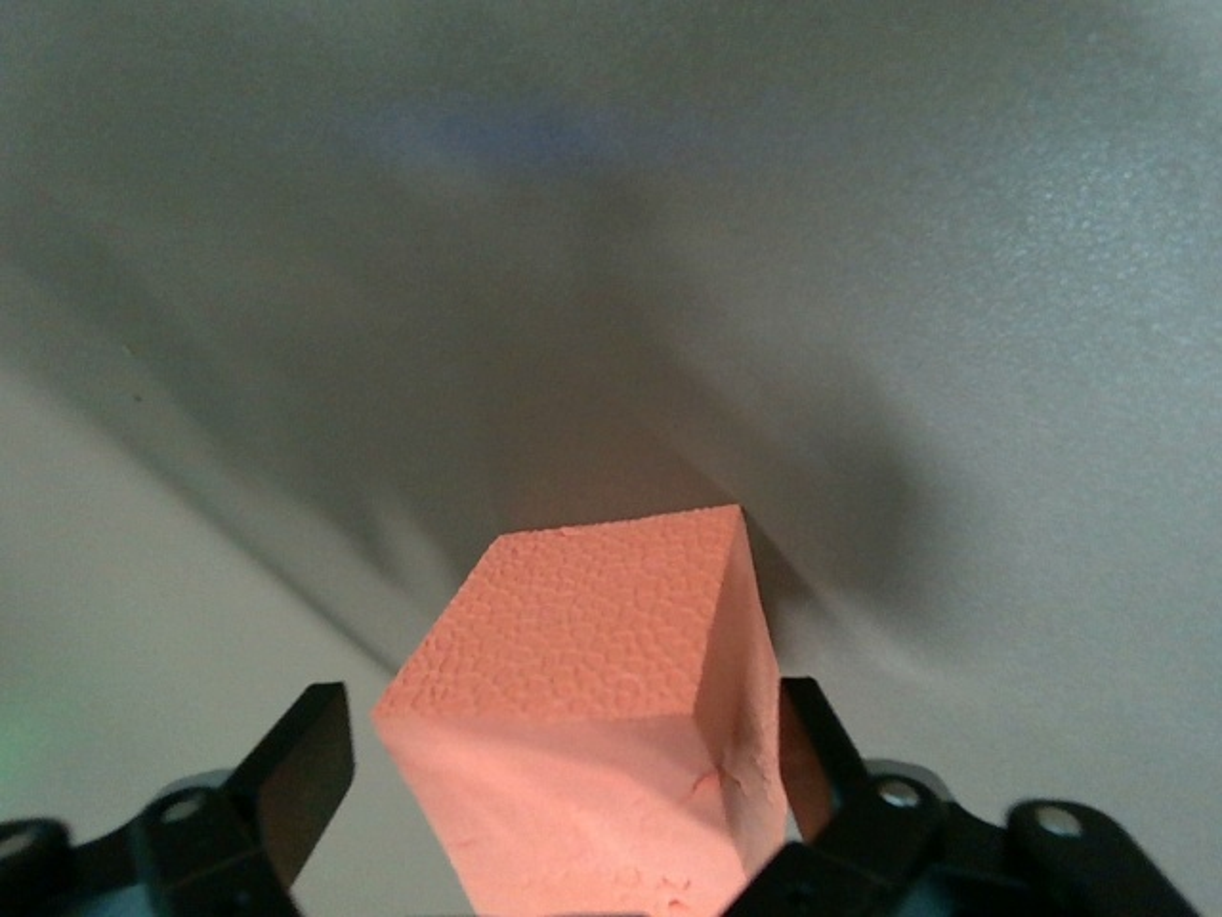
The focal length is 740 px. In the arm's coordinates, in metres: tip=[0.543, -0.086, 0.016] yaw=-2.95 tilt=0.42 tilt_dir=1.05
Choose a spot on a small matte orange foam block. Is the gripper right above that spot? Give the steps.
Small matte orange foam block: at (579, 721)
Where the gripper would land: (567, 730)
Error right in the image ≈ 0.016 m
Error up in the image ≈ 0.040 m
Image right, in the arm's axes = (cos(yaw), sin(yaw)) = (cos(-2.95), sin(-2.95)) = (-0.982, -0.190)
Image up, in the arm's axes = (-sin(yaw), cos(yaw)) = (0.190, -0.982)
Move = error right · image right + error up · image up = 0.016 · (-0.982, -0.190) + 0.040 · (0.190, -0.982) = (-0.008, -0.042) m
Goal = tip + move = (0.543, -0.086) + (-0.008, -0.042) = (0.535, -0.128) m
Distance to move = √((-0.008)² + (-0.042)²) = 0.043 m
Lined up (within 0.02 m)? 0.043 ≥ 0.02, so no
